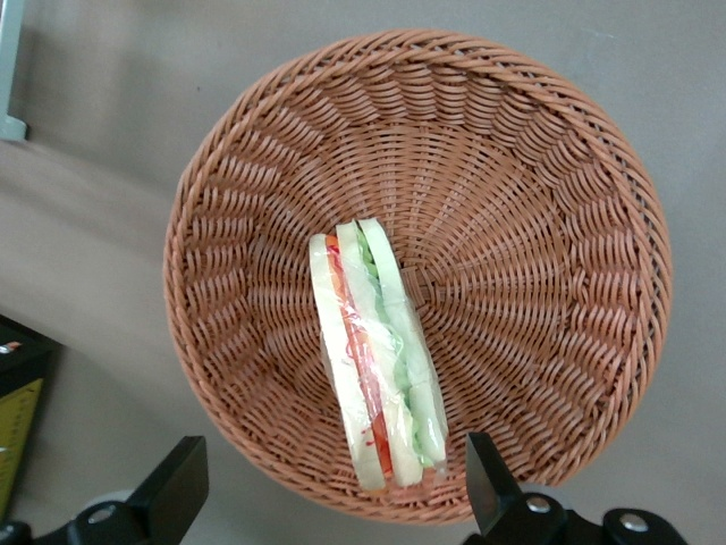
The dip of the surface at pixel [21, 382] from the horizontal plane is 88°.
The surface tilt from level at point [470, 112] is 59°.
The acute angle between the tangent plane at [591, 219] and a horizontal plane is 64°.
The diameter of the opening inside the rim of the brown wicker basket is 276 millimetres.
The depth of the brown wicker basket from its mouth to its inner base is 44 millimetres.
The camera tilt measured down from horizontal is 76°.
